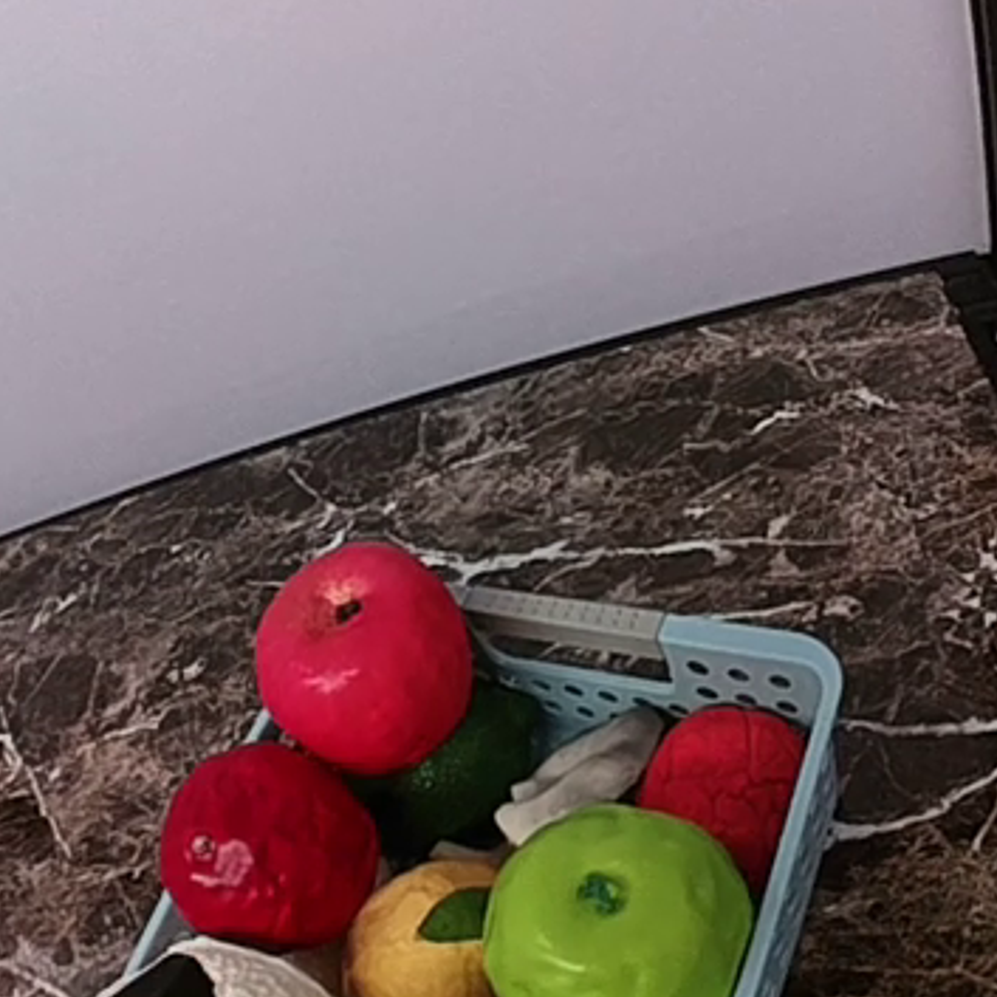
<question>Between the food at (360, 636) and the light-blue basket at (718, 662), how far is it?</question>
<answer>approximately 4.6 inches</answer>
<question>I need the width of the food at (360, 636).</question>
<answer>approximately 3.0 inches</answer>
